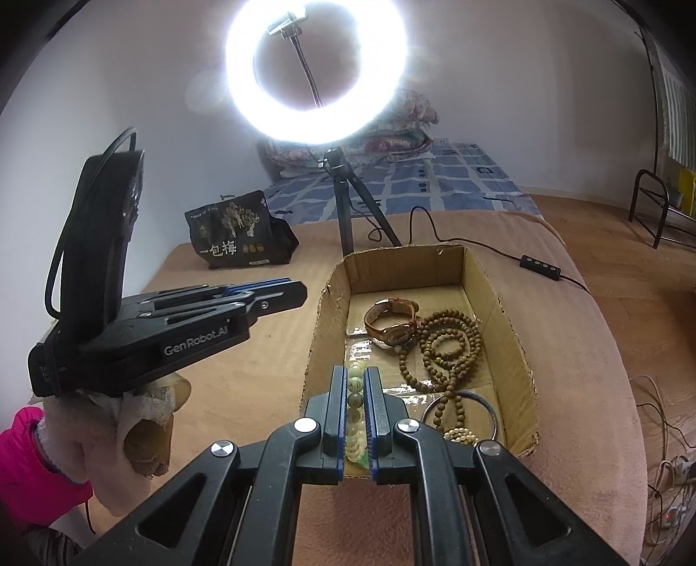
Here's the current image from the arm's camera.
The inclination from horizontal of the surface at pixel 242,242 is 74 degrees.
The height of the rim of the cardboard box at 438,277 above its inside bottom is 5.8 centimetres.
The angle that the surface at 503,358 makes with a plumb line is 9 degrees.
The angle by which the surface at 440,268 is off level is 84 degrees.
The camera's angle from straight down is 55 degrees.
